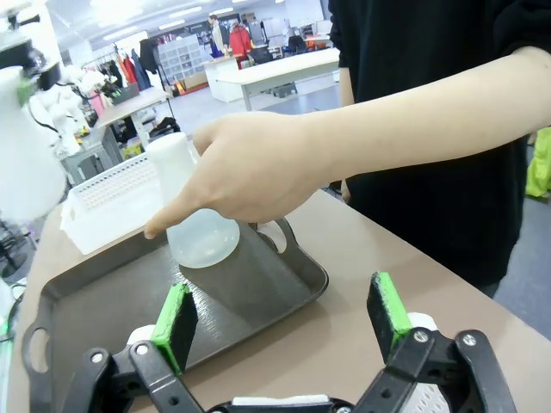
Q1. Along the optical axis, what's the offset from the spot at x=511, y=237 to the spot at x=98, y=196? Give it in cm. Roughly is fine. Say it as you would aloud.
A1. twenty-nine centimetres

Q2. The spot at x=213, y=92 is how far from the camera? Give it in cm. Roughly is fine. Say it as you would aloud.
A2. five hundred sixty-three centimetres

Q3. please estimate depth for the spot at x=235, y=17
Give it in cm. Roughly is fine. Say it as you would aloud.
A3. five hundred twenty-three centimetres

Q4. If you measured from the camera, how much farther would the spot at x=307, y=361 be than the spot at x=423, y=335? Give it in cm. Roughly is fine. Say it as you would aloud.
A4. eighteen centimetres

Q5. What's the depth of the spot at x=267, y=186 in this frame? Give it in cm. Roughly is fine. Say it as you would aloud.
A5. twenty-two centimetres

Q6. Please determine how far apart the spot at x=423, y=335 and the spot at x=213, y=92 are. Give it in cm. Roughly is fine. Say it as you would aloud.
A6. six hundred fifteen centimetres

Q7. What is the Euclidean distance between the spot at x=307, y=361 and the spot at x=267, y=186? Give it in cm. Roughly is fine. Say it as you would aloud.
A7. seventeen centimetres

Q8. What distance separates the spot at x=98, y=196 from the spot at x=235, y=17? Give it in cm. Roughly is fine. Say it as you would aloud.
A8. five hundred ninety-four centimetres

